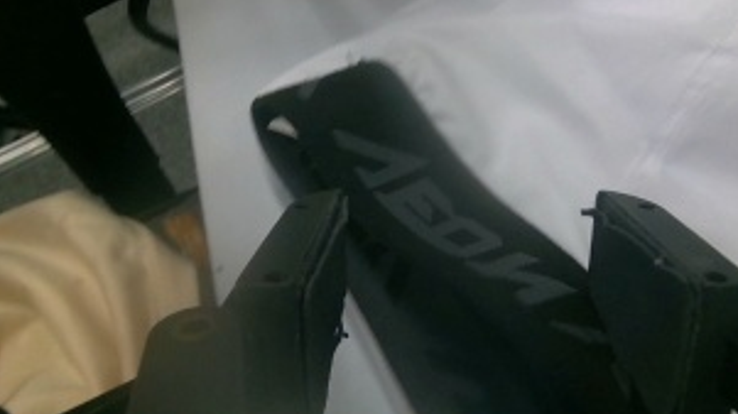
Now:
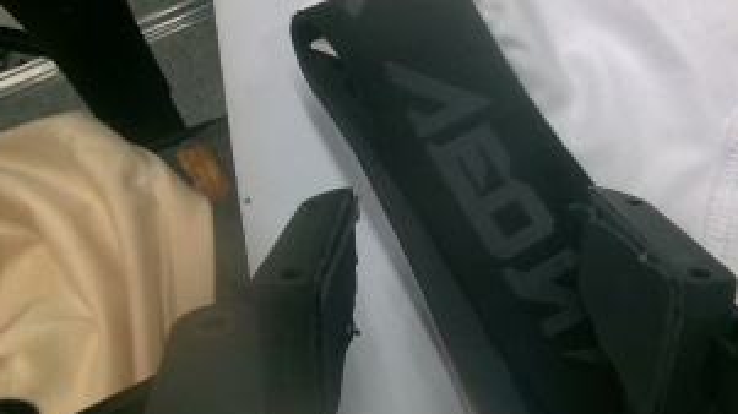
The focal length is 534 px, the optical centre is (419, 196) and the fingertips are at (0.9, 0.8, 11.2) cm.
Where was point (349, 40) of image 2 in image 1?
[302, 117]
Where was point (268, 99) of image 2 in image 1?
[235, 176]
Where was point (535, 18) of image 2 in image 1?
[461, 94]
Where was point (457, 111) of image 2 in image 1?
[399, 168]
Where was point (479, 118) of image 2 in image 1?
[419, 173]
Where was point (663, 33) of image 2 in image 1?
[570, 95]
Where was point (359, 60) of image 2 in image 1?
[311, 134]
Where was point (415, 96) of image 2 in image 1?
[362, 158]
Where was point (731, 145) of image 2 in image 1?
[637, 185]
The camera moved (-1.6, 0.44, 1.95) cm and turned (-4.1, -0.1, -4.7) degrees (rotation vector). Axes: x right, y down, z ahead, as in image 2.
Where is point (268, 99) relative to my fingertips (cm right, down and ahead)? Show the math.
Same point in image 1: (235, 176)
Lens distortion: small
Without the rotation = (235, 176) rotated by (4.1, 0.1, 4.7) degrees = (239, 123)
Disparity in x = 239 - 268 = -29 px
Pixels from centre = 239 - 419 = -180 px
Depth = (focal length * move right - pixels from centre * move ahead) / disparity = (534 * (-1.6) - (-180) * 1.95) / (-29) = (-854.4 - (-351)) / (-29) = -503.4 / (-29) = 17.4 cm
Right of the camera = (x - centre x) * depth / focal length = (268 - 419) * 17.4 / 534 = -4.9 cm
Down from the camera = (y - centre y) * depth / focal length = (99 - 196) * 17.4 / 534 = -3.2 cm
Offset = (right, down, depth) - fingertips = (-4.9, -3.2, 17.4) - (0.9, 0.8, 11.2) = (-5.8, -4.0, 6.2) cm
Between the fingers? no
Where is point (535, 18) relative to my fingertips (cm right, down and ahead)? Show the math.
Same point in image 1: (461, 94)
Lens distortion: small
Without the rotation = (461, 94) rotated by (4.1, 0.1, 4.7) degrees = (473, 58)
Disparity in x = 473 - 535 = -62 px
Pixels from centre = 473 - 419 = 54 px
Depth = (focal length * move right - pixels from centre * move ahead) / disparity = (534 * (-1.6) - 54 * 1.95) / (-62) = (-854.4 - 105.3) / (-62) = -959.7 / (-62) = 15.5 cm
Right of the camera = (x - centre x) * depth / focal length = (535 - 419) * 15.5 / 534 = 3.4 cm
Down from the camera = (y - centre y) * depth / focal length = (18 - 196) * 15.5 / 534 = -5.2 cm
Offset = (right, down, depth) - fingertips = (3.4, -5.2, 15.5) - (0.9, 0.8, 11.2) = (2.5, -6.0, 4.3) cm
Between the fingers? no
